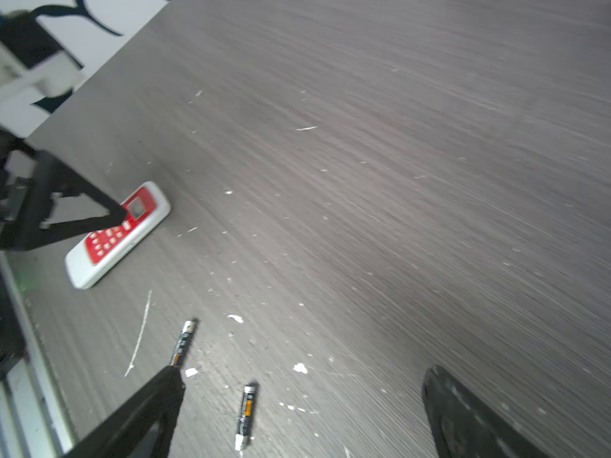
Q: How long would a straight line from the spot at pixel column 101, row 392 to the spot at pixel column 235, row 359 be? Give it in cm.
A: About 14.7cm, straight-line.
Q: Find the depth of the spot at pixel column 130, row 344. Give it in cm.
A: I'd estimate 26.4cm.
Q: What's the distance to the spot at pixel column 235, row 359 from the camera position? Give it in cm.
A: 23.3cm from the camera.
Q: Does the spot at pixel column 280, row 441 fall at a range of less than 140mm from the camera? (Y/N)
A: N
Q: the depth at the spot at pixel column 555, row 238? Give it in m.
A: Maybe 0.209m.
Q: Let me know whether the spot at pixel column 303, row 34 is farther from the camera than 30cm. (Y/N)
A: Y
